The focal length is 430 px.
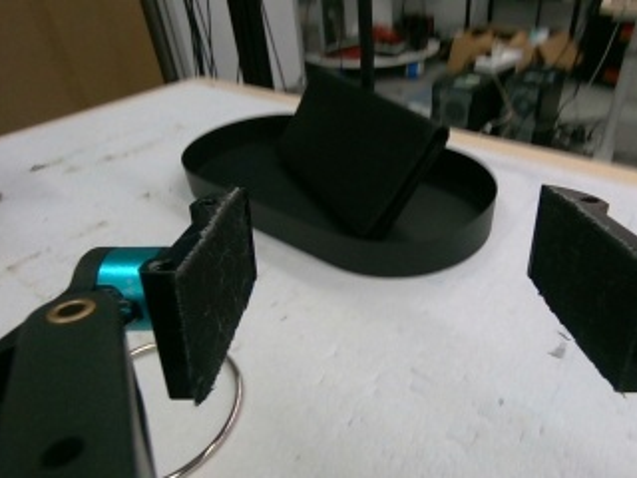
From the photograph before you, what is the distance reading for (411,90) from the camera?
2680 millimetres

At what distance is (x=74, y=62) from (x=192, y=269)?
2025 millimetres

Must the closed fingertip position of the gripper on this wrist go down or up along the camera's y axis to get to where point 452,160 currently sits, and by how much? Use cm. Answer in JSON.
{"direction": "up", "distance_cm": 7.5}

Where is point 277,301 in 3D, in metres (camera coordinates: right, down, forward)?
(-0.025, 0.040, 0.278)

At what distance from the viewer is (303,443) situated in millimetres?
199

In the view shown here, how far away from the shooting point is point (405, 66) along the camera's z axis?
9.909 feet

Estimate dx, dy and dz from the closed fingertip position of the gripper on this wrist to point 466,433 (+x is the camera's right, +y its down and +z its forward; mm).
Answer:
(48, 82, 80)

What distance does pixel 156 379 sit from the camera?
23.9cm

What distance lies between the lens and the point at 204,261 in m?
0.083

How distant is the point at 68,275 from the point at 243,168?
0.184 metres

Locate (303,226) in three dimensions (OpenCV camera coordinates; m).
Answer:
(-0.009, -0.009, 0.296)

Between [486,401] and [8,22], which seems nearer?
[486,401]

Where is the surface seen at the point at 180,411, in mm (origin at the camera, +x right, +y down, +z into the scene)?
(-68, 86, 222)

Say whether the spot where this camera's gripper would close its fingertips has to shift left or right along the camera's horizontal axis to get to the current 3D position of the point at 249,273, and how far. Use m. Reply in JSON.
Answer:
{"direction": "left", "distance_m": 0.036}

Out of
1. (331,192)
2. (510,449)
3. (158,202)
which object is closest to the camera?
(510,449)

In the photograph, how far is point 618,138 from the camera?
1.787 m

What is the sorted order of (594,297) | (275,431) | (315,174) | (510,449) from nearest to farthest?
(594,297) → (510,449) → (275,431) → (315,174)

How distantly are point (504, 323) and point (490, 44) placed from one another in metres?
2.537

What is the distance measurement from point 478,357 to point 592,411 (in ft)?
0.186

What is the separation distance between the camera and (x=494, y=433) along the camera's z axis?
18.9 cm

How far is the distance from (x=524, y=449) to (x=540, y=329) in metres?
0.075

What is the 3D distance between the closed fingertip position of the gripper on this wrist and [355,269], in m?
0.176

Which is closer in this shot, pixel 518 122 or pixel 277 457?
pixel 277 457

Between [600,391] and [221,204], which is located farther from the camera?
[600,391]

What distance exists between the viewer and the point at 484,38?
2.415 m

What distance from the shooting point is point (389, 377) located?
22.1 cm
